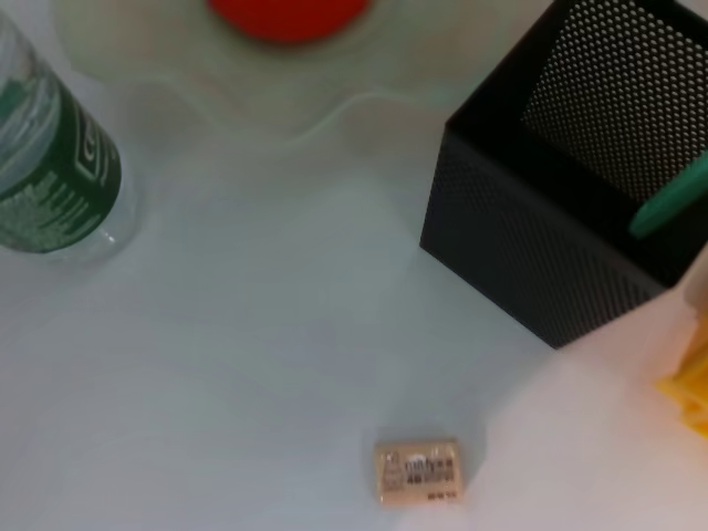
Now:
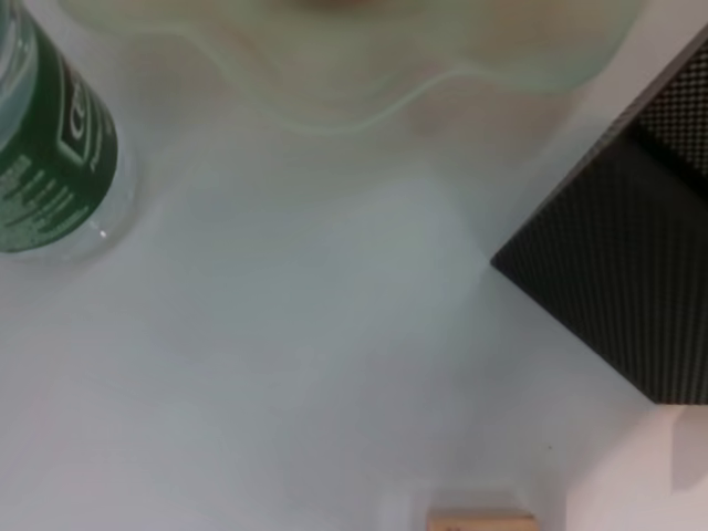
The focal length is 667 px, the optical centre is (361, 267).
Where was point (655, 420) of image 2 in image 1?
[556, 362]
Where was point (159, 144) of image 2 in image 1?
[155, 170]
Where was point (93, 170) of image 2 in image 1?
[102, 185]
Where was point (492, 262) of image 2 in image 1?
[420, 245]
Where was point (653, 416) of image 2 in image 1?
[553, 359]
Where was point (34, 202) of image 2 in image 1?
[60, 209]
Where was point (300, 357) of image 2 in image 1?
[270, 329]
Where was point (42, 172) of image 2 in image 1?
[65, 184]
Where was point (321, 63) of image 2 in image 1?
[279, 101]
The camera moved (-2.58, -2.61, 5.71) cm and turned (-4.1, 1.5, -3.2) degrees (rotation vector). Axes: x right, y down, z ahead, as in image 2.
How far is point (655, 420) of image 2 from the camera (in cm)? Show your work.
Match in image 1: (556, 362)
Lens distortion: small
Corrected for the turn = (556, 362) rotated by (4.1, -1.5, 3.2) degrees = (532, 323)
Parallax in x = 532 − 655 = -123 px
Pixels from centre = 532 − 361 = 171 px
Depth = (focal length × move right − pixels from centre × move ahead) / parallax = (667 × (-2.58) − 171 × 5.71) / (-123) = (-1720.86 − 976.41) / (-123) = -2697.27 / (-123) = 21.9 cm
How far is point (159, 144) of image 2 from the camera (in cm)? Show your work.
Match in image 1: (155, 170)
Lens distortion: small
Corrected for the turn = (155, 170) rotated by (4.1, -1.5, 3.2) degrees = (140, 107)
Parallax in y = 107 − 144 = -37 px
Pixels from centre = 107 − 267 = -160 px
Depth = (focal length × move down − pixels from centre × move ahead) / parallax = (667 × (-2.61) − (-160) × 5.71) / (-37) = (-1740.87 − (-913.6)) / (-37) = -827.27 / (-37) = 22.4 cm
